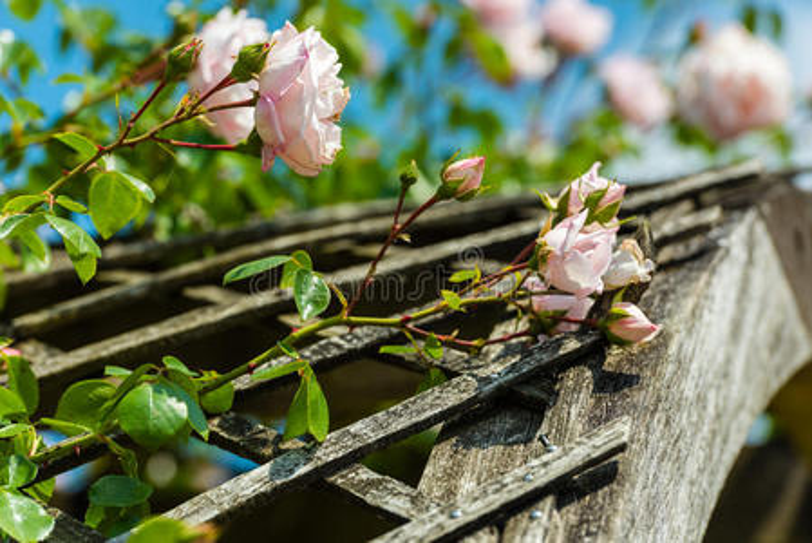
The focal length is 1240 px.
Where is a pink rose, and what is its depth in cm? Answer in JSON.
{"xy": [301, 102], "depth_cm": 65.2}
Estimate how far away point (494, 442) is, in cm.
69.3
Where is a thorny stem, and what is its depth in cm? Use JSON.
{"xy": [386, 247], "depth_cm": 67.3}
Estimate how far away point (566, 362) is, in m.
0.754
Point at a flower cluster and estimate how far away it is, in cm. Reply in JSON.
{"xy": [586, 263], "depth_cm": 68.0}
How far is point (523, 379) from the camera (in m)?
0.727
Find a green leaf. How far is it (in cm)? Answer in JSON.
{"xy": [152, 413], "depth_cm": 60.3}
